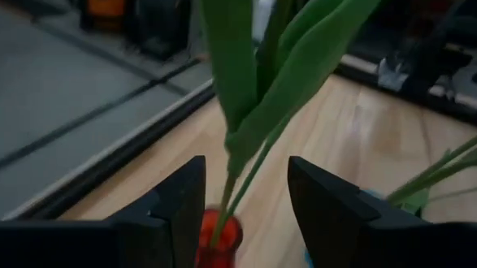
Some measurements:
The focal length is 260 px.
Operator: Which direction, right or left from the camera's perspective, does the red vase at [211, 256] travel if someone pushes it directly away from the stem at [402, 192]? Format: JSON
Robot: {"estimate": "left"}
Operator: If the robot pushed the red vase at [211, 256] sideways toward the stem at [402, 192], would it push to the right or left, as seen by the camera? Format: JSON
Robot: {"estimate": "right"}
